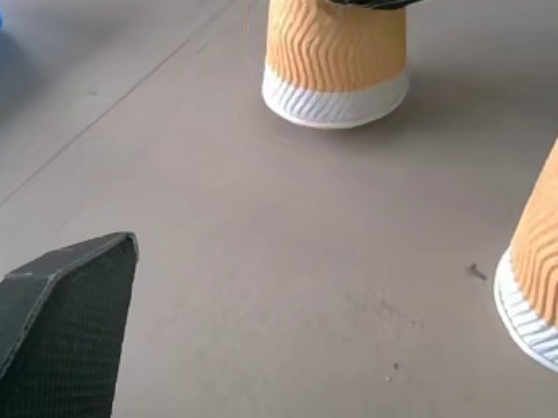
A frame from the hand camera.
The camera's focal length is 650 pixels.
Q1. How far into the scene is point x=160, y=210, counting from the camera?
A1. ~29.9 cm

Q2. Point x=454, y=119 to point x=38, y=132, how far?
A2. ~22.4 cm

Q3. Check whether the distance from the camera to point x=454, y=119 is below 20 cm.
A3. nope

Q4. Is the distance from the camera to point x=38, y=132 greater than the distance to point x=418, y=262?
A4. yep

